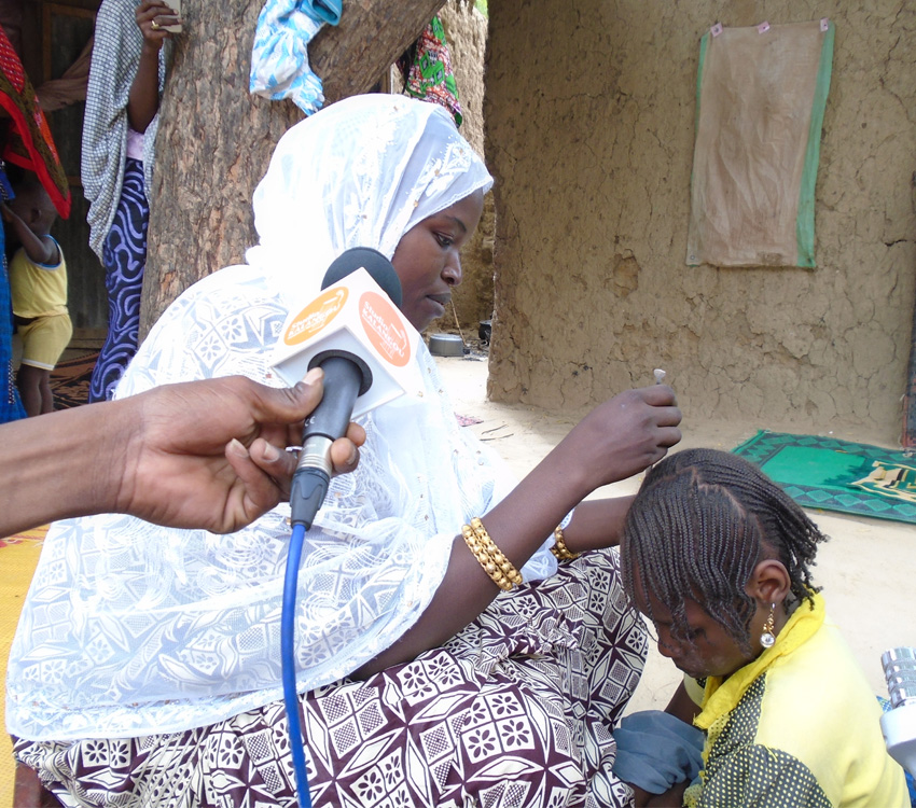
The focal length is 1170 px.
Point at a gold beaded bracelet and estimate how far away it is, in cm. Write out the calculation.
Location: (490, 555)
Edges: (467, 525), (512, 586)
Span in pixels = √((512 - 467)² + (586 - 525)²) = 76 px
Physical span ≈ 7.7 cm
Depth = focal length · physical span / span in pixels = 1170 · 7.7 / 76 = 118.5 cm
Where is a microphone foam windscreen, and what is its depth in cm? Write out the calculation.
Location: (370, 265)
Edges: (332, 261), (400, 280)
Span in pixels = √((400 - 332)² + (280 - 261)²) = 71 px
Physical span ≈ 6.3 cm
Depth = focal length · physical span / span in pixels = 1170 · 6.3 / 71 = 103.8 cm
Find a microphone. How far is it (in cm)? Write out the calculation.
Location: (337, 389)
Edges: (301, 523), (372, 249)
Span in pixels = √((372 - 301)² + (523 - 249)²) = 283 px
Physical span ≈ 21.9 cm
Depth = focal length · physical span / span in pixels = 1170 · 21.9 / 283 = 90.5 cm
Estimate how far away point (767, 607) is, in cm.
121.2
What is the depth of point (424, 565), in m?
1.20
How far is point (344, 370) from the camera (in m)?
0.92
